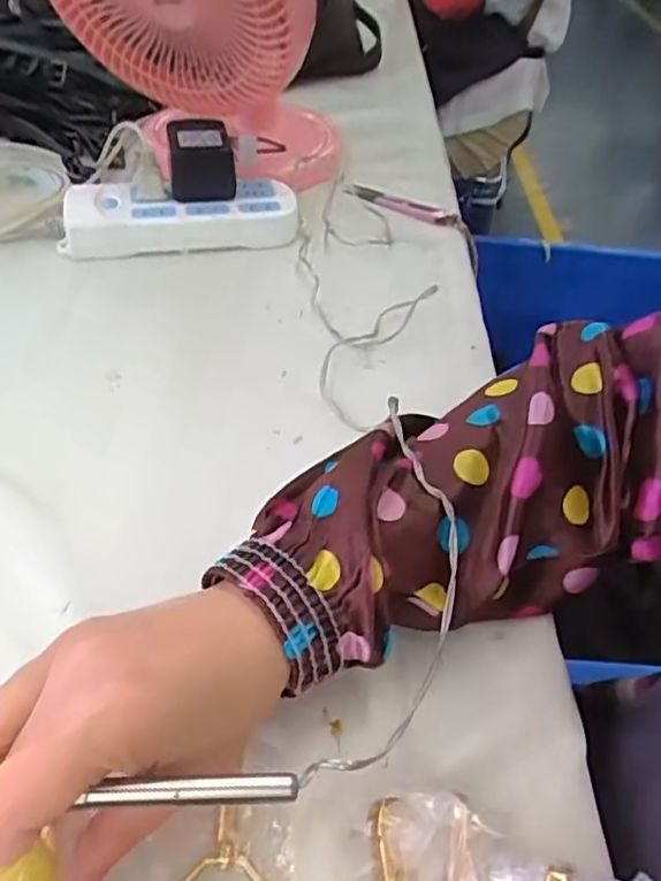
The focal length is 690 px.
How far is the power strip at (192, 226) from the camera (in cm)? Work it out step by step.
Edge pixels: (62, 222), (297, 211)
Actual size ≈ 19.2 cm
Size in the image = √((297 − 62)² + (222 − 211)²) = 235 px
Distance = focal length × actual size ÷ size in the image = 690 × 19.2 ÷ 235 = 56.4 cm
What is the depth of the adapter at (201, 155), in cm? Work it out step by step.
Edge pixels: (201, 119), (201, 202)
Actual size ≈ 6.8 cm
Size in the image = 202 − 119 = 83 px
Distance = focal length × actual size ÷ size in the image = 690 × 6.8 ÷ 83 = 56.5 cm
